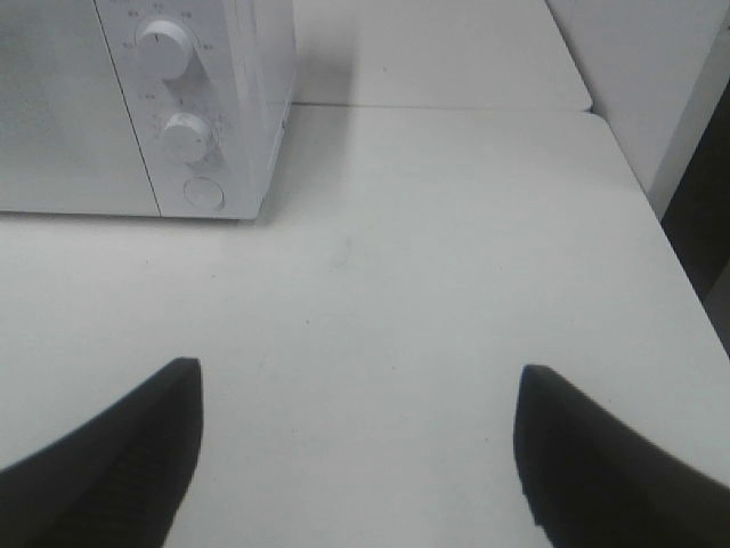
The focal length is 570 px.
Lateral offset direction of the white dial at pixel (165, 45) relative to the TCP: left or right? Left.
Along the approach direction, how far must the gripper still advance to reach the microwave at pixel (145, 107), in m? 0.379 meters.
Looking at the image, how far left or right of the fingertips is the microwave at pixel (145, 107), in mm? Left 170 millimeters.
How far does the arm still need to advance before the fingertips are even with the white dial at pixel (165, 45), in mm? 342 millimeters.
